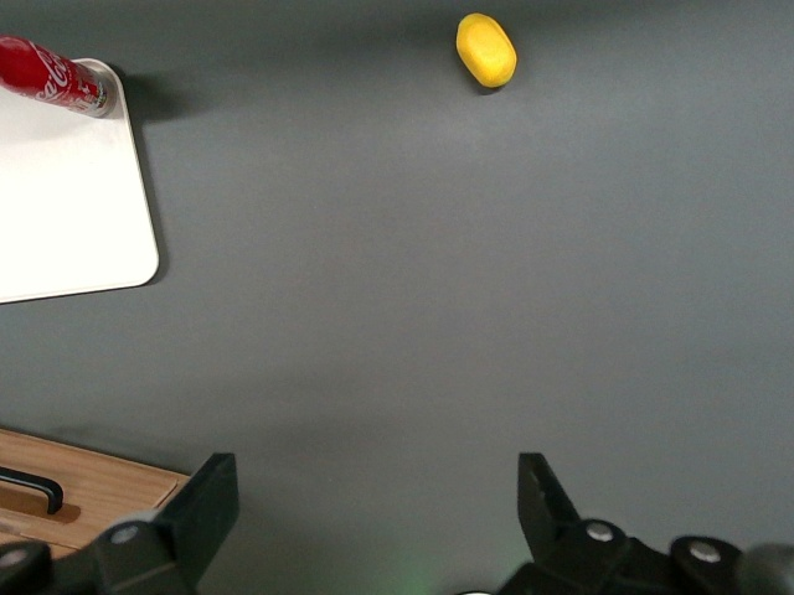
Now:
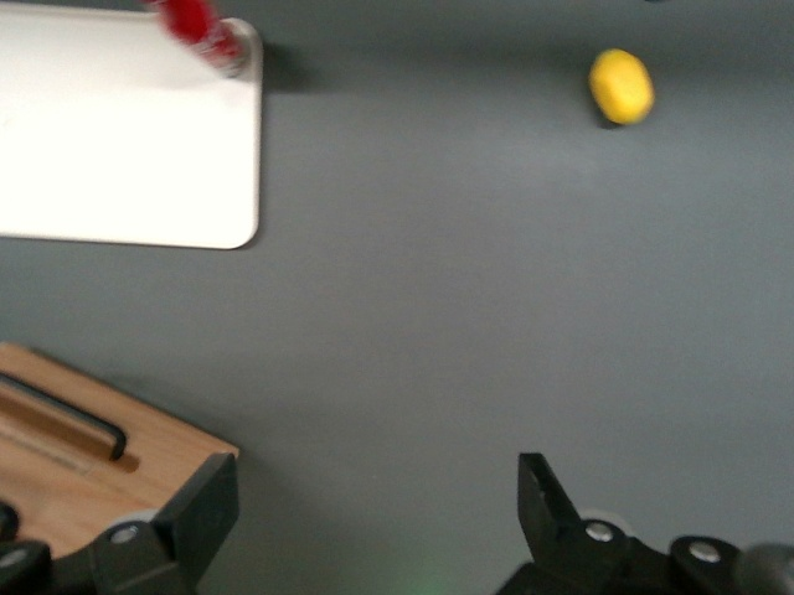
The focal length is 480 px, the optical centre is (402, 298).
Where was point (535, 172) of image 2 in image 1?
[421, 152]
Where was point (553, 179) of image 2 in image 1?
[441, 155]
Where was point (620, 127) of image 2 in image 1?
[496, 90]
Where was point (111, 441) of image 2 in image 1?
[46, 495]
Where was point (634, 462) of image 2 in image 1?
[582, 419]
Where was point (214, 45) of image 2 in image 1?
[57, 91]
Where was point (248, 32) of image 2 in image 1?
[102, 70]
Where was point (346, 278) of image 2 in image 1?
[259, 292]
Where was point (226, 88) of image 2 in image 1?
[99, 128]
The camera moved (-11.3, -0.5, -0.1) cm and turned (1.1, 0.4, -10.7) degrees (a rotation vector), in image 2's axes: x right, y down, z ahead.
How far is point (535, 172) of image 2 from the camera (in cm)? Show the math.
Same point in image 1: (421, 152)
Lens distortion: small
Corrected for the turn = (421, 152) rotated by (-1.1, -0.4, 10.7) degrees = (443, 168)
Parallax in x = 443 - 535 = -92 px
Pixels from centre = 443 - 402 = 41 px
Depth = (focal length * move right - pixels from centre * move ahead) / parallax = (480 * (-11.3) - 41 * (-0.1)) / (-92) = (-5424 - (-4.1)) / (-92) = -5419.9 / (-92) = 58.9 cm
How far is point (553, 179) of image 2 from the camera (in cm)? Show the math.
Same point in image 1: (441, 155)
Lens distortion: small
Corrected for the turn = (441, 155) rotated by (-1.1, -0.4, 10.7) degrees = (462, 174)
Parallax in x = 462 - 553 = -91 px
Pixels from centre = 462 - 402 = 60 px
Depth = (focal length * move right - pixels from centre * move ahead) / parallax = (480 * (-11.3) - 60 * (-0.1)) / (-91) = (-5424 - (-6)) / (-91) = -5418 / (-91) = 59.5 cm
